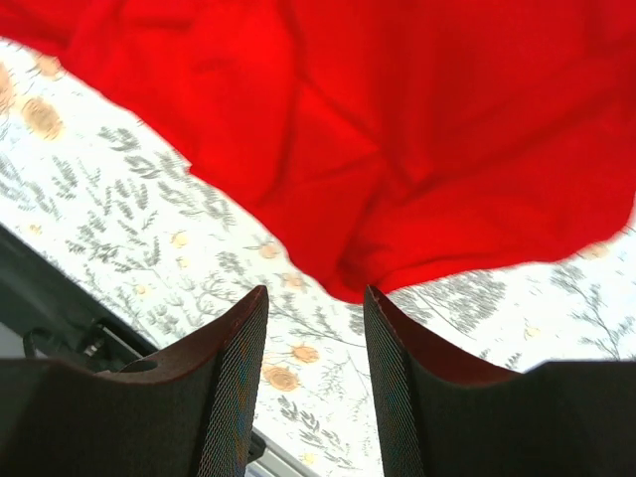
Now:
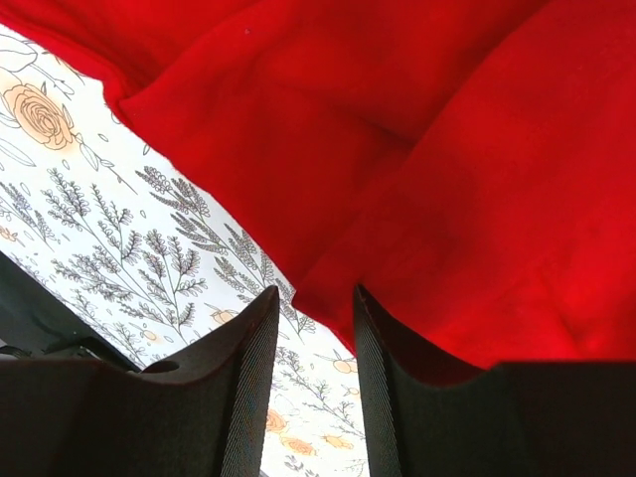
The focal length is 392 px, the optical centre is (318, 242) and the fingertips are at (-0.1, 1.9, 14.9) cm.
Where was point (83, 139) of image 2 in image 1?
[64, 123]
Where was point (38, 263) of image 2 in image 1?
[57, 249]
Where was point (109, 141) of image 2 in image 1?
[76, 115]
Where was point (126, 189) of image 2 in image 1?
[95, 150]
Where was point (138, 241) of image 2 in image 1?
[111, 193]
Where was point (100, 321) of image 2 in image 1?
[105, 291]
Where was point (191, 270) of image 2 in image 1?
[147, 203]
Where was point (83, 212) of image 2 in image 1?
[76, 183]
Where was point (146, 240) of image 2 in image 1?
[115, 189]
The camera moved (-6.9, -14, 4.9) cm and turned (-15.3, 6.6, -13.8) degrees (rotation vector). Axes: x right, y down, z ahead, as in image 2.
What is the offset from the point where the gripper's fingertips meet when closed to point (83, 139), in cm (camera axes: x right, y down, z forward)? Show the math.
In image 1: (64, 123)
Lens distortion: small
Corrected for the turn = (64, 123) rotated by (15.3, -6.6, 13.8) degrees = (5, -106)
Disparity in y = -106 - 139 = -245 px
Pixels from centre = -106 - 242 = -348 px
Depth = (focal length * move down - pixels from centre * move ahead) / disparity = (392 * (-14) - (-348) * 4.9) / (-245) = (-5488 - (-1705.2)) / (-245) = -3782.8 / (-245) = 15.4 cm
Right of the camera = (x - centre x) * depth / focal length = (83 - 318) * 15.4 / 392 = -9.2 cm
Down from the camera = (y - centre y) * depth / focal length = (139 - 242) * 15.4 / 392 = -4.0 cm
From the fingertips = (right, down, depth) - fingertips = (-9.2, -4.0, 15.4) - (-0.1, 1.9, 14.9) = (-9.1, -5.9, 0.5) cm
Would closing now pinch that exact spot? no
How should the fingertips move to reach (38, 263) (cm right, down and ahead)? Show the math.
In image 1: (57, 249)
Lens distortion: small
Corrected for the turn = (57, 249) rotated by (15.3, -6.6, 13.8) degrees = (-11, 59)
Disparity in y = 59 - 263 = -204 px
Pixels from centre = 59 - 242 = -183 px
Depth = (focal length * move down - pixels from centre * move ahead) / disparity = (392 * (-14) - (-183) * 4.9) / (-204) = (-5488 - (-896.7)) / (-204) = -4591.3 / (-204) = 22.5 cm
Right of the camera ~ -16.3 cm
Down from the camera ~ 1.2 cm
From the fingertips = (right, down, depth) - fingertips = (-16.3, 1.2, 22.5) - (-0.1, 1.9, 14.9) = (-16.2, -0.7, 7.6) cm
Would closing now pinch that exact spot? no
